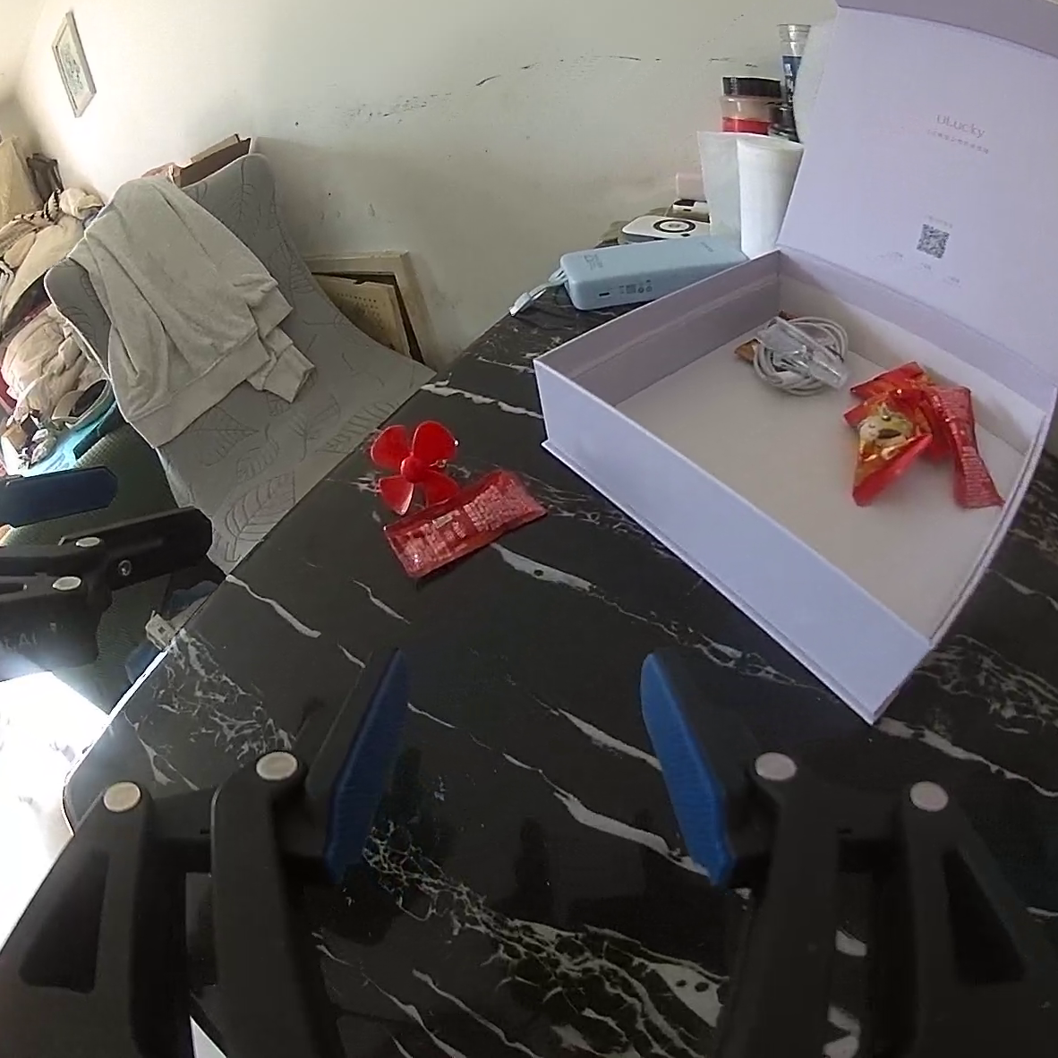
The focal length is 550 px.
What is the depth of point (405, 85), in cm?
60.8
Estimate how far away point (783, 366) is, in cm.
30.3
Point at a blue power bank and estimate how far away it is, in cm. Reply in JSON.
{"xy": [638, 272], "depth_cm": 39.4}
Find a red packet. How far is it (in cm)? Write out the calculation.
Pixel: (459, 526)
Opposite edges: (396, 555), (527, 489)
Size in pixels = √((527 - 396)² + (555 - 489)²) = 147 px
True size ≈ 7.5 cm
Depth = focal length · true size / size in pixels = 550 · 7.5 / 147 = 28.1 cm
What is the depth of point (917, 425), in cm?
23.5
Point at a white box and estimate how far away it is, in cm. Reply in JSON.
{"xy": [911, 131], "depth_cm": 22.2}
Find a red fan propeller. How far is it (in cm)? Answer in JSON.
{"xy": [419, 457], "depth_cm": 28.5}
